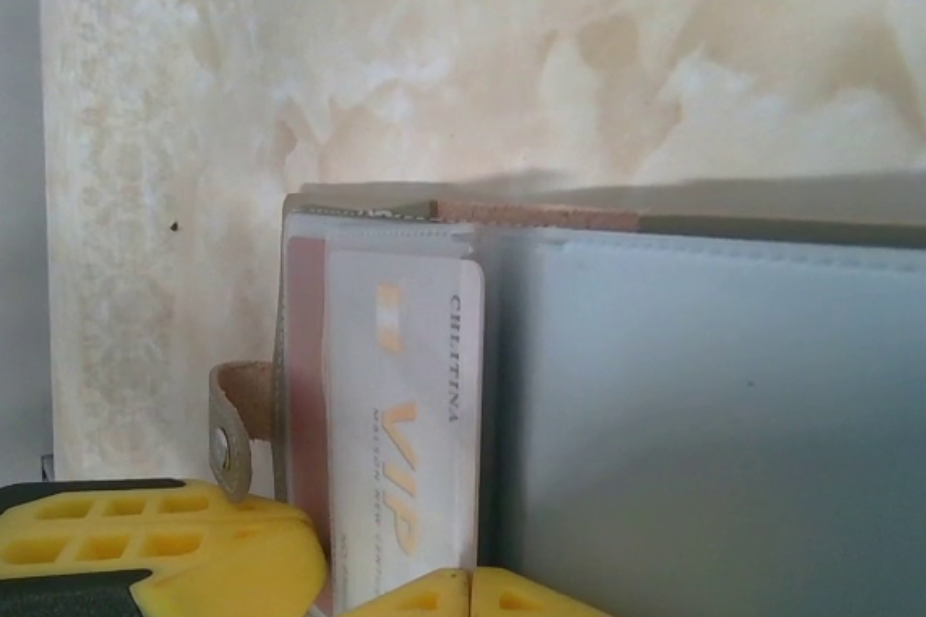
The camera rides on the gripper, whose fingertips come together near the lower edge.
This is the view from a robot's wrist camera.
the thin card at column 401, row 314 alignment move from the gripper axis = left by 1 cm and up by 4 cm
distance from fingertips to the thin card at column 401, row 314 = 4 cm
